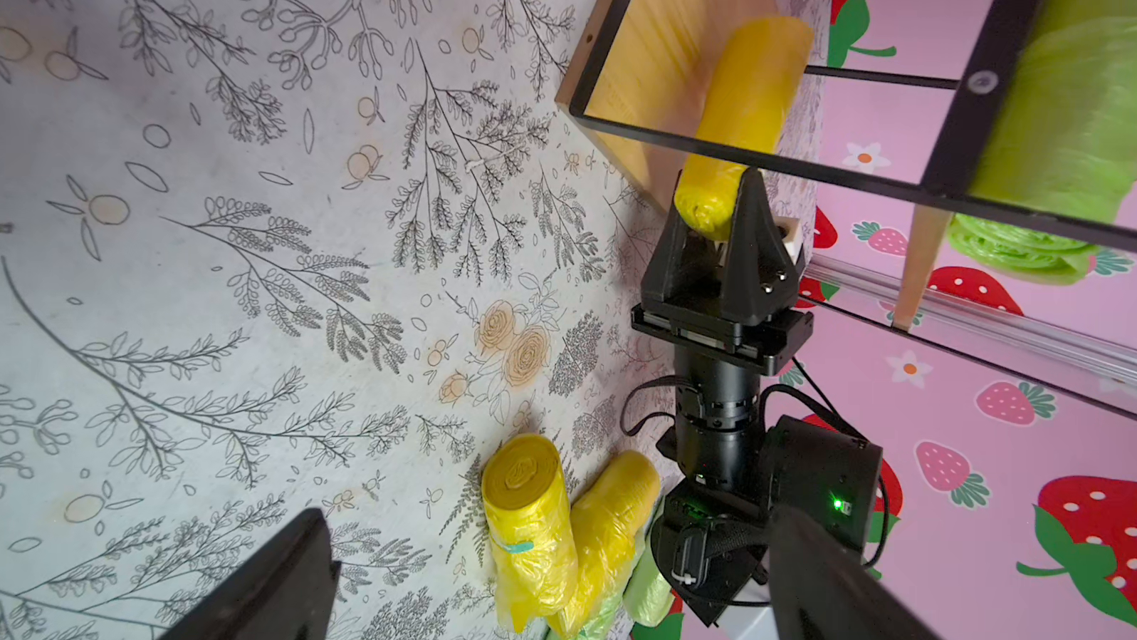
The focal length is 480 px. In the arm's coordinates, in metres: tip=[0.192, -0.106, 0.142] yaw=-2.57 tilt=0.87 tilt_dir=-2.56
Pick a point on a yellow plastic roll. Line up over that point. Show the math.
Yellow plastic roll: pixel (520, 483)
Going straight down, the gripper lands at: (280, 295)
Gap right in the picture ≈ 0.086 m
Gap up in the picture ≈ -0.149 m
Picture right, in the arm's axes = (cos(yaw), sin(yaw)) = (cos(-2.57), sin(-2.57)) = (-0.841, -0.541)
Picture up, in the arm's axes = (-sin(yaw), cos(yaw)) = (0.541, -0.841)
Move = gap right · picture right + gap up · picture up = 0.086 · (-0.841, -0.541) + (-0.149) · (0.541, -0.841) = (-0.153, 0.079) m
Target = tip + move = (0.192, -0.106) + (-0.153, 0.079) = (0.039, -0.027) m
Distance to move = √((-0.153)² + 0.079²) = 0.172 m
Lined up to begin with (within 0.02 m)? 0.172 ≥ 0.02, so no
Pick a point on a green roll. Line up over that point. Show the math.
Green roll: pixel (1104, 50)
Going straight down, the gripper lands at: (280, 295)
Gap right in the picture ≈ 0.229 m
Gap up in the picture ≈ 0.071 m
Picture right, in the arm's axes = (cos(yaw), sin(yaw)) = (cos(-2.57), sin(-2.57)) = (-0.841, -0.541)
Picture up, in the arm's axes = (-sin(yaw), cos(yaw)) = (0.541, -0.841)
Move = gap right · picture right + gap up · picture up = 0.229 · (-0.841, -0.541) + 0.071 · (0.541, -0.841) = (-0.154, -0.184) m
Target = tip + move = (0.192, -0.106) + (-0.154, -0.184) = (0.038, -0.290) m
Distance to move = √((-0.154)² + (-0.184)²) = 0.240 m
Lined up to begin with (within 0.02 m)? 0.240 ≥ 0.02, so no
